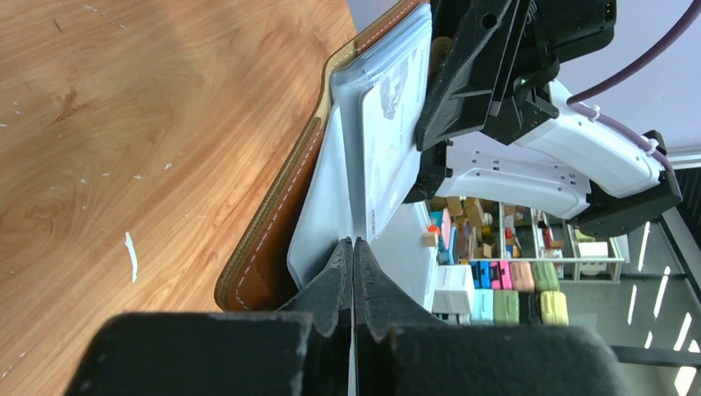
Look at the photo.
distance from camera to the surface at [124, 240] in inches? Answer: 9.3 inches
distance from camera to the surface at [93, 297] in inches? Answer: 8.6 inches
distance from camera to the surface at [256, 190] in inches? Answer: 14.2 inches
